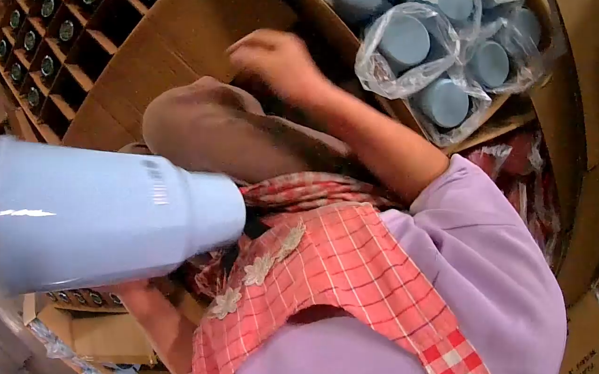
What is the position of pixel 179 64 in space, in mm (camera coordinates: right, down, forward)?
(-228, -235, 490)

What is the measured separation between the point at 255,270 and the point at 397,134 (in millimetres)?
210

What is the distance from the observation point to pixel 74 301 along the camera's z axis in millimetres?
784

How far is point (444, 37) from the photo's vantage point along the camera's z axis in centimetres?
43.3

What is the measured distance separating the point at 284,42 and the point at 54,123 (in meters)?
0.644

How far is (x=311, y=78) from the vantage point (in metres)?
0.303

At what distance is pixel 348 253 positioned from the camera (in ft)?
0.783

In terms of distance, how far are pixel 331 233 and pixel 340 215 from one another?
0.079 ft

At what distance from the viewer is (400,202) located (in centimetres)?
37.5

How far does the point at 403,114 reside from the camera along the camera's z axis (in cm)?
51.6

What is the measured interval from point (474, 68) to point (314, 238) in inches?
18.00

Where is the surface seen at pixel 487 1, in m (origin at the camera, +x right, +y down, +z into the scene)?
(0.365, -0.322, 0.375)

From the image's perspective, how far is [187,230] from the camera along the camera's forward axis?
0.822 ft

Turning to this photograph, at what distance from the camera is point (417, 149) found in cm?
31.4

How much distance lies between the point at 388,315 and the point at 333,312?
4.6cm

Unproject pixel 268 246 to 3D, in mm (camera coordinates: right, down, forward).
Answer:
(-32, 64, 311)

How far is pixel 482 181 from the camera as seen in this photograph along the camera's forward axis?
280 mm
